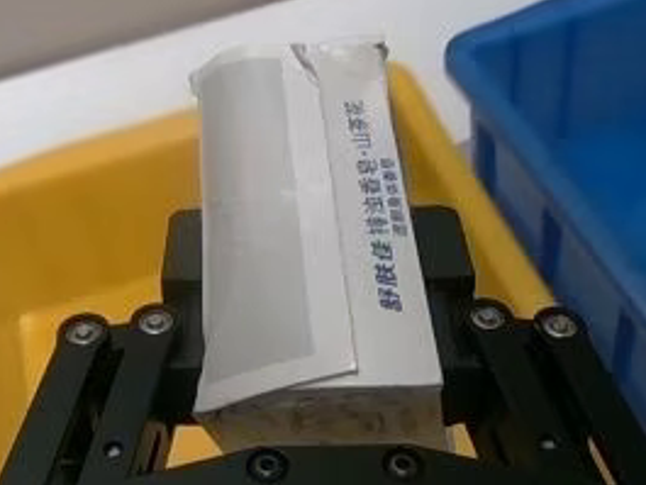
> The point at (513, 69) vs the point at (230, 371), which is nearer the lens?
point at (230, 371)
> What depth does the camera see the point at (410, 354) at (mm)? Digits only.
147
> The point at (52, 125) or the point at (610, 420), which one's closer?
point at (610, 420)
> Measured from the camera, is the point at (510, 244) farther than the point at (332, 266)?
yes
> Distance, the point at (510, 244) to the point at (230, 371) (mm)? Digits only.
169
